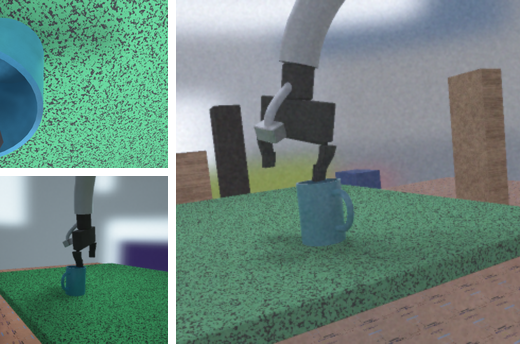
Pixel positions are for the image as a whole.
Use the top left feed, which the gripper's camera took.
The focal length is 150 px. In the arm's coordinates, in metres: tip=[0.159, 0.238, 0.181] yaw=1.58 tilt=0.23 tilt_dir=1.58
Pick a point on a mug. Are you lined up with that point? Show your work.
Mug: at (2, 78)
Spot straight below the gripper: (70, 58)
Offset right in the picture ≈ -0.073 m
Offset up in the picture ≈ -0.014 m
Picture right, in the arm's axes = (cos(yaw), sin(yaw)) = (cos(1.58), sin(1.58)) = (-0.009, 1.000)
Picture up, in the arm's axes = (-sin(yaw), cos(yaw)) = (-1.000, -0.009)
Move = offset right * picture right + offset up * picture up = -0.073 * (-0.009, 1.000) + (-0.014) * (-1.000, -0.009) = (0.015, -0.073) m
Goal = tip + move = (0.159, 0.238) + (0.015, -0.073) = (0.174, 0.165) m
Length of the move = sqrt(0.015^2 + (-0.073)^2) = 0.075 m
Lined up (within 0.02 m)? 0.075 >= 0.02, so no
